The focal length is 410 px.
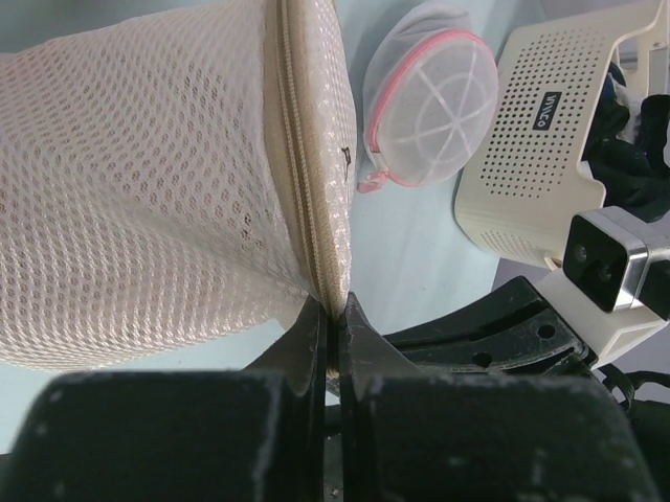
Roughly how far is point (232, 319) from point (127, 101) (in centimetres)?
9.8

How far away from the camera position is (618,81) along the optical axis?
0.619 m

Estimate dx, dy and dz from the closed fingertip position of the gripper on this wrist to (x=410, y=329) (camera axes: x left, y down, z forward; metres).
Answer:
(-0.039, 0.022, 0.063)

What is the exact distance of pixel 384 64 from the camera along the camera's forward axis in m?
0.374

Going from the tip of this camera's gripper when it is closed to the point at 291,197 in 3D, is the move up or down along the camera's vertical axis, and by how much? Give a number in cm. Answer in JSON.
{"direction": "up", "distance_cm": 3.5}

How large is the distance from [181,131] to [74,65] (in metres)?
0.064

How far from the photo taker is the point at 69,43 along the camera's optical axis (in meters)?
0.179

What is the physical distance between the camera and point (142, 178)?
0.159 metres

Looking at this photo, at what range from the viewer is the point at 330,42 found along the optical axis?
125mm

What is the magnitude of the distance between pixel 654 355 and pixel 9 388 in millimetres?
845

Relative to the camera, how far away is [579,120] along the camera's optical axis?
1.655 feet

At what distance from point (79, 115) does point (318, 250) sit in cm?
12.3

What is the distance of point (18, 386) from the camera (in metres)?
0.248

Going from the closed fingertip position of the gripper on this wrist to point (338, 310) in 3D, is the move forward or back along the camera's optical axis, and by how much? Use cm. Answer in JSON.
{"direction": "back", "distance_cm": 2.9}

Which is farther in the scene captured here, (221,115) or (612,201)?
(612,201)

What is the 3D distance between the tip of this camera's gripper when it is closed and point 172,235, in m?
0.069

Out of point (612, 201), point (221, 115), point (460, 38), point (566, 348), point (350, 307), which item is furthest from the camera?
point (612, 201)

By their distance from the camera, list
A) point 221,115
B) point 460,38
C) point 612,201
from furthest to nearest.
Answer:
point 612,201 → point 460,38 → point 221,115

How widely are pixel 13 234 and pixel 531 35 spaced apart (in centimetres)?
68.1

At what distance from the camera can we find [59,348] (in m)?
0.168

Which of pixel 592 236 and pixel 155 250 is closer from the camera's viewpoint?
pixel 155 250

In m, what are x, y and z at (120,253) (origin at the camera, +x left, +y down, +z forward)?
(0.086, 0.000, 0.160)

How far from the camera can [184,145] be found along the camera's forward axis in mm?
157

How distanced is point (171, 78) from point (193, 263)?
73 millimetres

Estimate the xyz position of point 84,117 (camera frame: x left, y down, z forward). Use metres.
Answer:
(0.104, -0.056, 0.165)

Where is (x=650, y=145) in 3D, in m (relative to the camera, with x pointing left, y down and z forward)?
(-0.419, -0.146, 0.544)

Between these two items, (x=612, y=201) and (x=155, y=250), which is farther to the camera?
(x=612, y=201)
